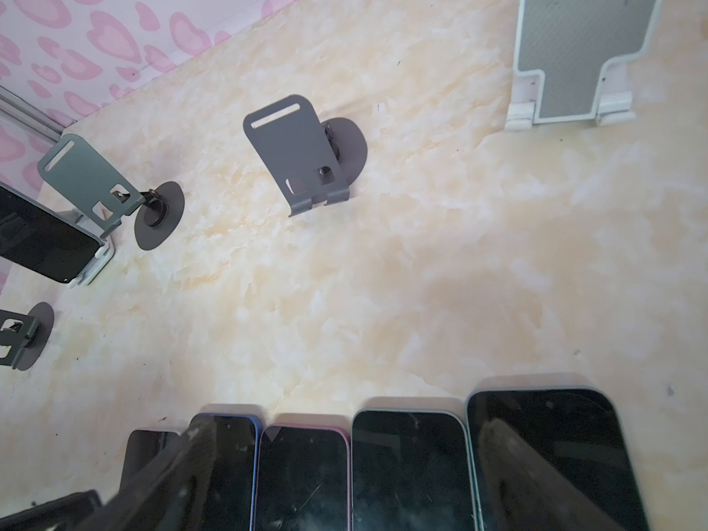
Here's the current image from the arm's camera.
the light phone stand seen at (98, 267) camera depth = 37.1 cm
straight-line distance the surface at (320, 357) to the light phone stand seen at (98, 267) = 33.5 cm
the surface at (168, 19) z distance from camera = 44.5 cm
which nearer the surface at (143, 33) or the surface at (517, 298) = The surface at (517, 298)
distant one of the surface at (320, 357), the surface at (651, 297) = The surface at (320, 357)
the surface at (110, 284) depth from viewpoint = 36.2 cm
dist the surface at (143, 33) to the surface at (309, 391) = 57.0 cm
